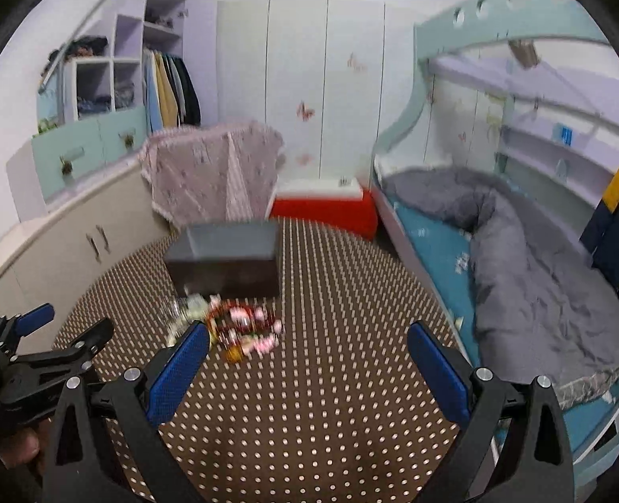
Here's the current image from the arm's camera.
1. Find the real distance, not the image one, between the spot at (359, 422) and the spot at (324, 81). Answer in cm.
Approx. 176.3 cm.
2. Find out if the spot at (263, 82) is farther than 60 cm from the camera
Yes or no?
Yes.
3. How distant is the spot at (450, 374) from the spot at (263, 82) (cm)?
Approx. 180.4 cm.
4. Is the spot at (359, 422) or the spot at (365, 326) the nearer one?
The spot at (359, 422).
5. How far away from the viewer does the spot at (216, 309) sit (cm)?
Approx. 27.1 cm.
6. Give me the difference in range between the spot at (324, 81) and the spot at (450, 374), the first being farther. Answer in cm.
Approx. 130.2 cm.
